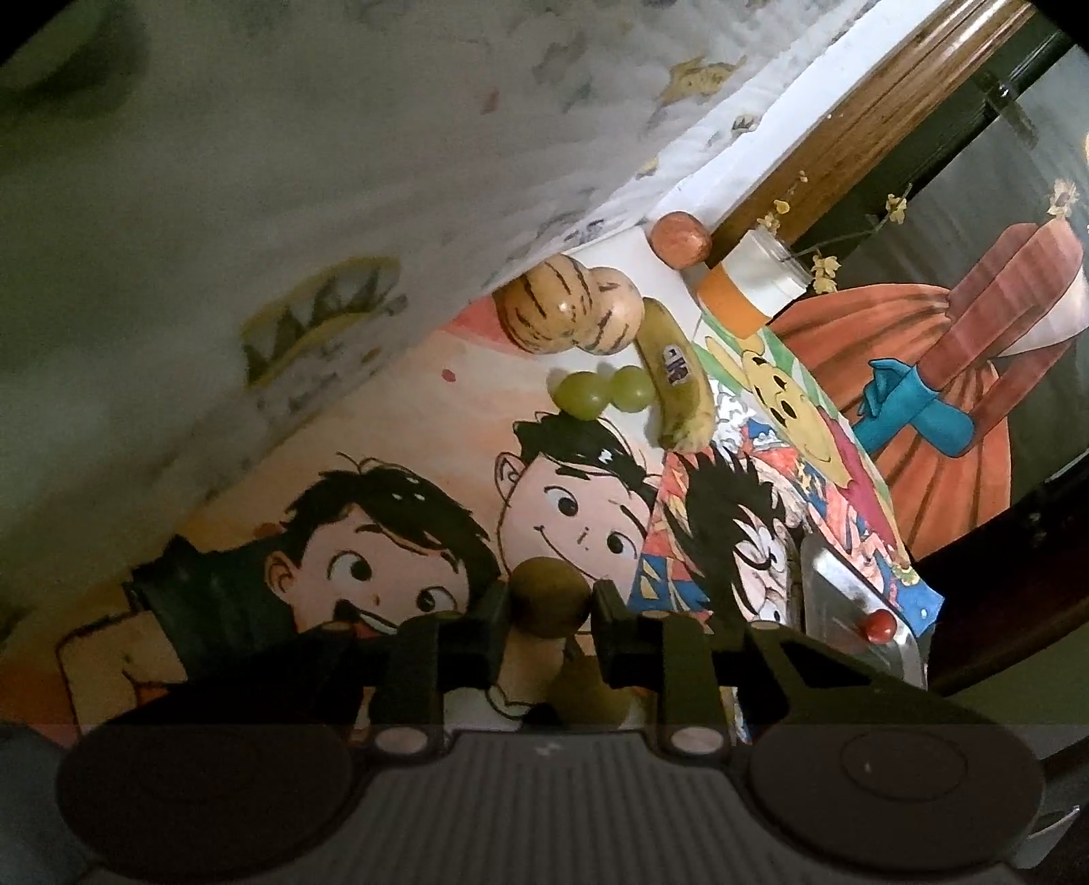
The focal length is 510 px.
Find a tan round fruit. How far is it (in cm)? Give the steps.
Location: (542, 308)
Edges: (507, 335), (594, 281)
Apparent size = √((594 − 507)² + (335 − 281)²) = 102 px
Real size ≈ 4.9 cm
Distance = focal length × real size ÷ apparent size = 510 × 4.9 ÷ 102 = 24.5 cm
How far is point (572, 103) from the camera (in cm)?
7.9
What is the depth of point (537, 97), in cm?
6.8
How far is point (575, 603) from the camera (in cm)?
14.8
